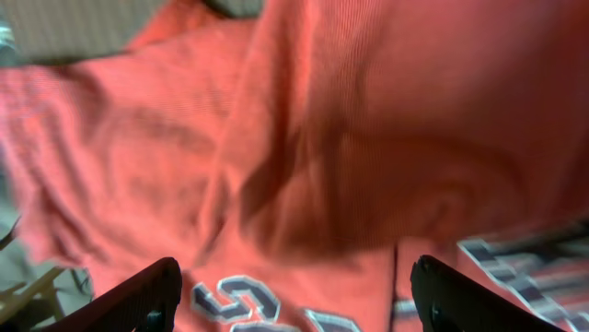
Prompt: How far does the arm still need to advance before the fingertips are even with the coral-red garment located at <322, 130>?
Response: 20 mm

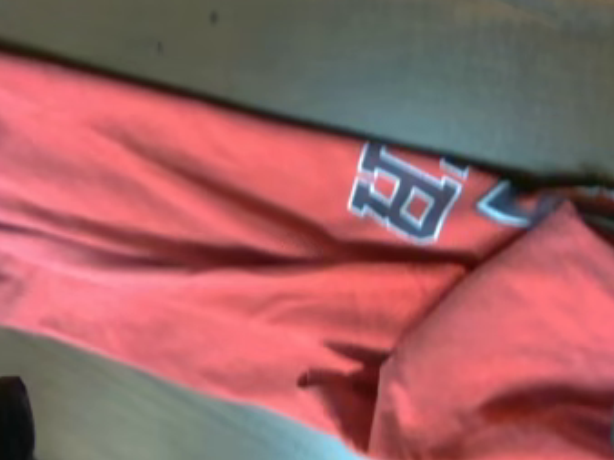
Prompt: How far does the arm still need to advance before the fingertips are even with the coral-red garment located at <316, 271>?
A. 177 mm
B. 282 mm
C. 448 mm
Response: A. 177 mm

